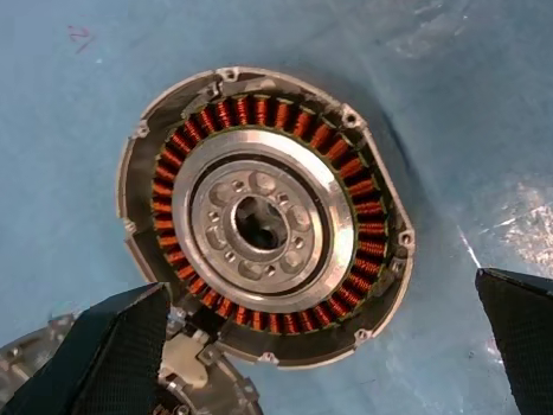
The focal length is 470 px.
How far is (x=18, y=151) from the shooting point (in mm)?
215

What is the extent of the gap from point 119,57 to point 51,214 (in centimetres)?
9.0

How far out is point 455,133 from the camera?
14.2cm

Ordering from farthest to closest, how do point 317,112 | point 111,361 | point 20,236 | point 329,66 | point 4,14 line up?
point 20,236 > point 4,14 > point 329,66 > point 317,112 > point 111,361

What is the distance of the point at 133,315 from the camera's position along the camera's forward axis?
8.1 centimetres

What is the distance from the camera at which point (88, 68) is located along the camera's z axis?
0.183 meters

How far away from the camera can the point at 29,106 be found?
0.663 feet

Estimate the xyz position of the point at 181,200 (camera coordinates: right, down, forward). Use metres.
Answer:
(-0.031, -0.002, 0.152)

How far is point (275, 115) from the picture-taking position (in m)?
0.132

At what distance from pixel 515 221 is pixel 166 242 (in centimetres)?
11.5

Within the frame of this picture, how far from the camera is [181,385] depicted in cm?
13.7

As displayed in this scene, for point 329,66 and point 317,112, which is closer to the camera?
point 317,112

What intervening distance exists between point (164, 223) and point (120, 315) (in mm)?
85

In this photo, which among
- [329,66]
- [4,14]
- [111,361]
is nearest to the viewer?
[111,361]

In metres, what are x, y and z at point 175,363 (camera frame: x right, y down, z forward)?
(-0.031, 0.048, 0.140)

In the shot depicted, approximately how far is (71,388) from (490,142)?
128 mm

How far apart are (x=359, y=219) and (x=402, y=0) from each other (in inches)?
2.53

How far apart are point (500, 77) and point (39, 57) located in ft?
0.560

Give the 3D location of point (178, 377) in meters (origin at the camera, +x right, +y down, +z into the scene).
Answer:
(-0.030, 0.052, 0.138)

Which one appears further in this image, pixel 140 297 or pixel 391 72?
pixel 391 72

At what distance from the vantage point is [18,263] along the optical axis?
9.80 inches

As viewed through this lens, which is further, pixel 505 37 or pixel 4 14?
pixel 4 14

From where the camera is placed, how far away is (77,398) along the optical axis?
6.0 centimetres
